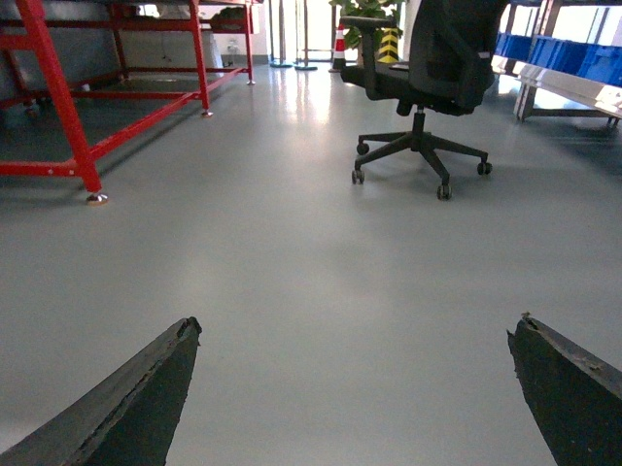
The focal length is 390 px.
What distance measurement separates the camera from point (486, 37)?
57.36 inches

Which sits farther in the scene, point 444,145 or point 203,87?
point 203,87

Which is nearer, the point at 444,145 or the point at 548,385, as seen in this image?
the point at 548,385

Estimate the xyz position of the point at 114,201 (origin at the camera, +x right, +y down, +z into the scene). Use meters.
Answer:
(-0.795, -0.155, 1.507)

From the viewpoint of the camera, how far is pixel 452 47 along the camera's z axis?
4.457 ft

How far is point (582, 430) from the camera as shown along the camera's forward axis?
0.075 meters

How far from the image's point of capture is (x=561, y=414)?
8.1 centimetres

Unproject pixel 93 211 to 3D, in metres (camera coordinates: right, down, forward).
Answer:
(-0.830, -0.111, 1.429)

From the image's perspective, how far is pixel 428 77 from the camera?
4.585 ft

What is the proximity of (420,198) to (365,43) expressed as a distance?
0.637m

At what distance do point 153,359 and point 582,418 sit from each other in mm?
87

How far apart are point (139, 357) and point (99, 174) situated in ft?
6.397

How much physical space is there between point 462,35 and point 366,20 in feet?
1.150

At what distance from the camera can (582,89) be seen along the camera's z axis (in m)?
1.818

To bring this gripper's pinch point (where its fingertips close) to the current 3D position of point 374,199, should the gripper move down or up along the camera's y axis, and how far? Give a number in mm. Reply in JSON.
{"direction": "up", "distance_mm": 188}

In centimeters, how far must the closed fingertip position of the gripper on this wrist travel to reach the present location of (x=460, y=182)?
175.2

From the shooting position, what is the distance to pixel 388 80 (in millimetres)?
1491

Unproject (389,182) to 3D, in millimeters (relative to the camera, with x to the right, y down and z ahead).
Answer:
(311, -260, 1707)

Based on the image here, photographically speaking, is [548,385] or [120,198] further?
[120,198]

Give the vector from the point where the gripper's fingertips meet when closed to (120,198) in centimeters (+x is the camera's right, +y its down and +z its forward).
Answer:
(-79.0, -19.2, 142.4)

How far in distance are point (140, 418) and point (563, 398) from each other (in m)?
0.086

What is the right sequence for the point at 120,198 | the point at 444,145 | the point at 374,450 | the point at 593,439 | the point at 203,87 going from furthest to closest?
the point at 203,87
the point at 444,145
the point at 120,198
the point at 374,450
the point at 593,439

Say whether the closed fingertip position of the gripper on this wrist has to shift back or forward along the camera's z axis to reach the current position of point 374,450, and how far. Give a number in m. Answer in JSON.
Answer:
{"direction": "forward", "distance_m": 0.567}

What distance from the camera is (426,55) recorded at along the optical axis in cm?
137.9

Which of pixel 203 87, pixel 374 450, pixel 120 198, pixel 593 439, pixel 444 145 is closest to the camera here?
pixel 593 439

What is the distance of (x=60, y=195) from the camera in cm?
154.8

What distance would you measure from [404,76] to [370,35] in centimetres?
20.3
